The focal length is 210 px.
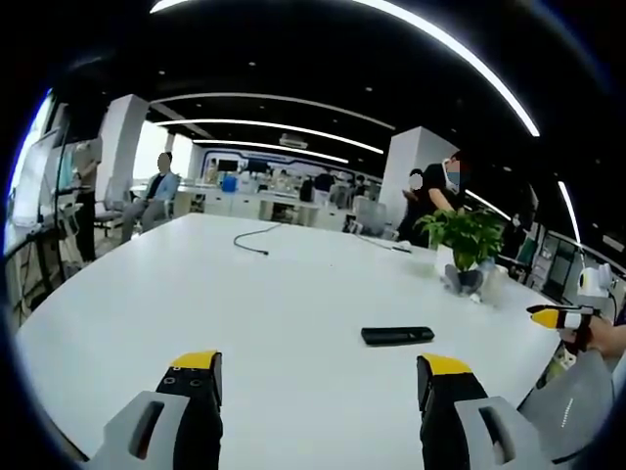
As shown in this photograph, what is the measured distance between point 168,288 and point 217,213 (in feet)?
7.59

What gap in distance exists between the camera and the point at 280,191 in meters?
3.80

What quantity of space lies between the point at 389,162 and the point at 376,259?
3.22 meters

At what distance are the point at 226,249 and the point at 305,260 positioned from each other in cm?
25.2

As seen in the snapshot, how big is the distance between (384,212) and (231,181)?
2.33 m

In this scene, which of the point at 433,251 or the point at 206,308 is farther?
the point at 433,251

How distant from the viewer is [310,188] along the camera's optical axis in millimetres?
3412

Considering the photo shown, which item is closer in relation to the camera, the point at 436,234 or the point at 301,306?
the point at 301,306

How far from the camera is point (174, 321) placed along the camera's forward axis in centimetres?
25.1

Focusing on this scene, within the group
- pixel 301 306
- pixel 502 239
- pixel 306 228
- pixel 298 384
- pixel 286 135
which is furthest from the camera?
pixel 286 135

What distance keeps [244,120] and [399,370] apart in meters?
4.72

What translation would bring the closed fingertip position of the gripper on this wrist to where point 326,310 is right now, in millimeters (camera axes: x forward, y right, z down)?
(268, 7, 63)

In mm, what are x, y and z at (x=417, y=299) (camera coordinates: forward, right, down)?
(514, 253, 127)

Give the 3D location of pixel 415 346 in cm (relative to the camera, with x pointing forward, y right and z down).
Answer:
(32.1, 16.5, 16.9)

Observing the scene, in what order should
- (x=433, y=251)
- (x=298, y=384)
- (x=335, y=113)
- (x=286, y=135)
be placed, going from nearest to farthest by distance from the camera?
(x=298, y=384)
(x=433, y=251)
(x=335, y=113)
(x=286, y=135)

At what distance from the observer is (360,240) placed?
1.10m

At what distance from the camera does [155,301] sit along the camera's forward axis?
0.894 feet

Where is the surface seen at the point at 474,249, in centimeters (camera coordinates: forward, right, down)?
(62.3, 56.1, -1.2)

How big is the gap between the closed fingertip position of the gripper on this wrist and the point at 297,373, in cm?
15.4

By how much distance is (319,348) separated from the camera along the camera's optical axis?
28.9 cm

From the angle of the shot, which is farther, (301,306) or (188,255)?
(188,255)

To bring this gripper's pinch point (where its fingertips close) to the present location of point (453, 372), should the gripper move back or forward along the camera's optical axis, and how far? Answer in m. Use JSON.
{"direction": "back", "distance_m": 0.050}

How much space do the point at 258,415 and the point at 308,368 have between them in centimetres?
9.9

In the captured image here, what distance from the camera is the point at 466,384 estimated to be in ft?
0.21

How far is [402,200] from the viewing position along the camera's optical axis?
2.89m

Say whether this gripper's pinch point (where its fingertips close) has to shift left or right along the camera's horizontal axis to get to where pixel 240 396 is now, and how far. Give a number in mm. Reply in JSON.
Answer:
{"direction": "left", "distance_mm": 91}

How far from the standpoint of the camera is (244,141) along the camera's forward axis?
13.846 feet
